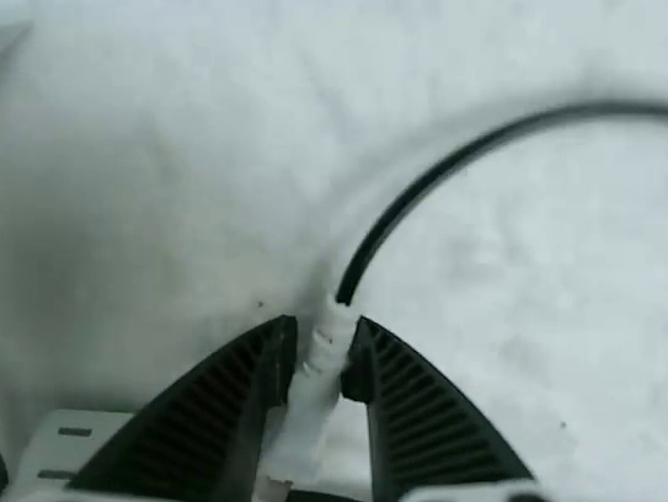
Give me the depth of the slim white two-prong plug at [308, 400]. (Unit: mm) Roughly is fine. Just the number. 122
Could you figure out which of the spot at pixel [260, 302] and the spot at pixel [374, 38] is farther away? spot at pixel [260, 302]
Is the white block at [59, 447] less than 290 mm from the camera? (Y/N) Y
Judging by depth only, is the spot at pixel [641, 357] nearer to the viewer than the spot at pixel [187, 100]? (Y/N) N
Please tell me whether the spot at pixel [76, 375] or the spot at pixel [28, 91] is farther from the camera. spot at pixel [76, 375]
Find the distance between the spot at pixel [288, 30] and the camera. (Unit: mm) Roughly is fine. Just the number. 92
